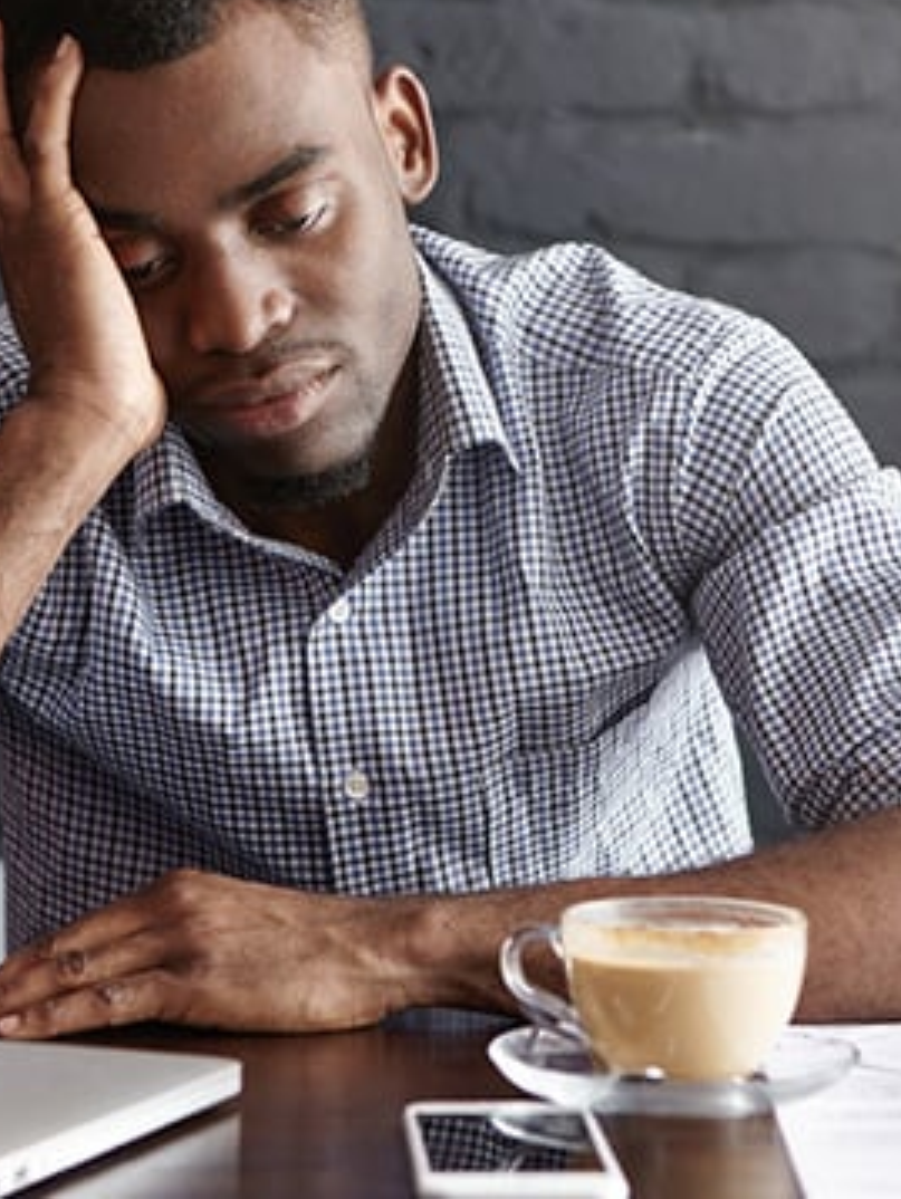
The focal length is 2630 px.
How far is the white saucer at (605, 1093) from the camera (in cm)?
103.3
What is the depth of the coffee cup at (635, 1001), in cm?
105.8
